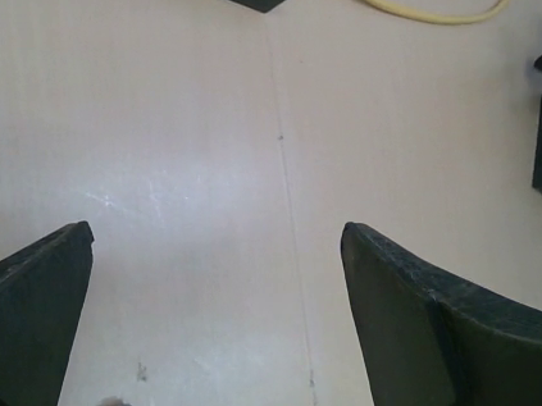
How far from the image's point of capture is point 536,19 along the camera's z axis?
0.49 m

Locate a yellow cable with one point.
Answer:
(426, 16)

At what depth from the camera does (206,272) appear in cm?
25.4

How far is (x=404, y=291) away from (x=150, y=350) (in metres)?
0.16

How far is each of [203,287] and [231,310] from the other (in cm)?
2.1

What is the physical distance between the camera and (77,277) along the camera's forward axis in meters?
0.14

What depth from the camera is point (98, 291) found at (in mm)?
220

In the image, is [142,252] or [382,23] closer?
[142,252]

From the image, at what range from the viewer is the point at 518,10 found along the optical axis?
0.47 metres

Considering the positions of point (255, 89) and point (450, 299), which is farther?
point (255, 89)

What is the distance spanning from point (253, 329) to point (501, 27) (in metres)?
0.36

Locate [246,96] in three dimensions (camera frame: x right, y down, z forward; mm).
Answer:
(-14, -60, 278)

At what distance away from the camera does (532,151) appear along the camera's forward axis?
0.46 meters

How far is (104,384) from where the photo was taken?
219 mm

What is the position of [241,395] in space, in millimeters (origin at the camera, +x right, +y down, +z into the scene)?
(-16, 98, 260)

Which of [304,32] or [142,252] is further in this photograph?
[304,32]

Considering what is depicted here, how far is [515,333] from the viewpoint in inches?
2.71

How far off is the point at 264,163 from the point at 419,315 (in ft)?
0.64
